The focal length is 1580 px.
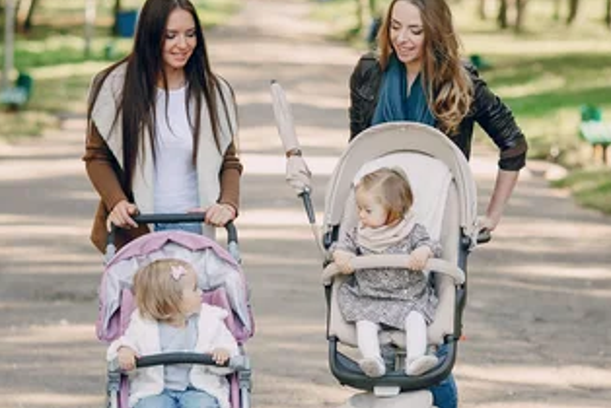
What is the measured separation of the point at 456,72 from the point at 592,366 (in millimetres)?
3653

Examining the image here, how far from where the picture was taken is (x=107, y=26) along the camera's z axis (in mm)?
67029

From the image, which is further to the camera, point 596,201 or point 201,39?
point 596,201

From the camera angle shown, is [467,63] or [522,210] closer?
[467,63]

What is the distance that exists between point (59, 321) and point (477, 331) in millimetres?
2774

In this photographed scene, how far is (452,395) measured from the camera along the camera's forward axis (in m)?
6.56

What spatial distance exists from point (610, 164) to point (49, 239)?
8.31 meters

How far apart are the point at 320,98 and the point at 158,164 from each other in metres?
23.0

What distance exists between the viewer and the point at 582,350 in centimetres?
986

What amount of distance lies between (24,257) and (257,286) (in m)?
2.29

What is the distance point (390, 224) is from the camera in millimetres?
6006

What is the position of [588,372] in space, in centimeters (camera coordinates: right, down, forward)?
(168, 100, 928)

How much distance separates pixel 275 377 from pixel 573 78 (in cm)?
2524

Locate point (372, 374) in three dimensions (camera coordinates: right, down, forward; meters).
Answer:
(0.25, 0.63, 5.88)

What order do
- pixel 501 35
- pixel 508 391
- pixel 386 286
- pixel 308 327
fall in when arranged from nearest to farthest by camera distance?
1. pixel 386 286
2. pixel 508 391
3. pixel 308 327
4. pixel 501 35

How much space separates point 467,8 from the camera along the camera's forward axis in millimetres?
80117

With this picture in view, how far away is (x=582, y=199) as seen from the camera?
1675 centimetres

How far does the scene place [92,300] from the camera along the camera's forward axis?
1133 cm

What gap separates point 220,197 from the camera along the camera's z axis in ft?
21.4

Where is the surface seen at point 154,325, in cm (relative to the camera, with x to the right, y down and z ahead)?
(-57, 46, 602)

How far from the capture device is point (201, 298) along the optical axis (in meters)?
6.06

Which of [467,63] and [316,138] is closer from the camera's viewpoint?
[467,63]

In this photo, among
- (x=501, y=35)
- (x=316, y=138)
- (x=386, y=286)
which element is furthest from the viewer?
(x=501, y=35)
